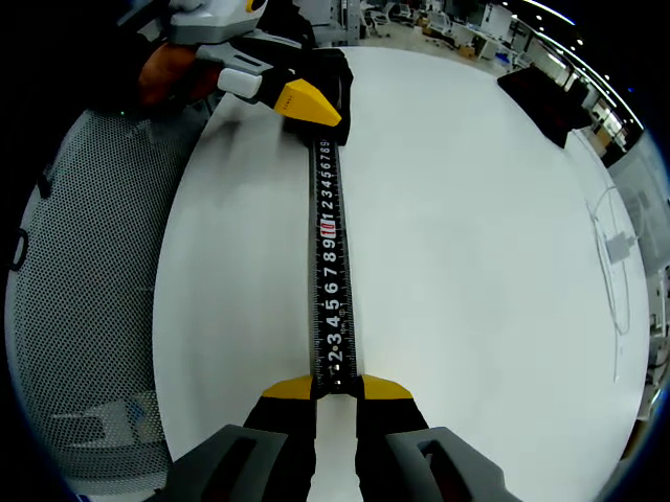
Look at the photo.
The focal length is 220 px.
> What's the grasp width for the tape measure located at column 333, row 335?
I'd put it at 21 millimetres.
